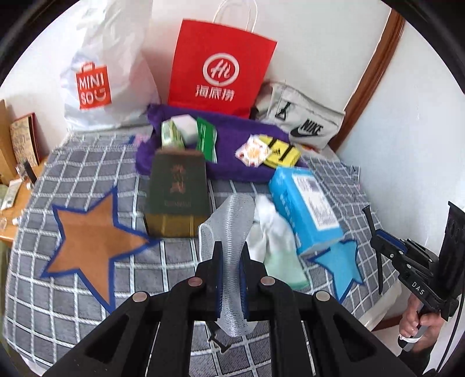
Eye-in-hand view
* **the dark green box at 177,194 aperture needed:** 78 millimeters
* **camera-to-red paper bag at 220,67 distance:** 329 millimeters
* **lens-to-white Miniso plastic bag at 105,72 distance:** 200 millimeters
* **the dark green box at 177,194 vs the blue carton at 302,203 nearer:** the dark green box
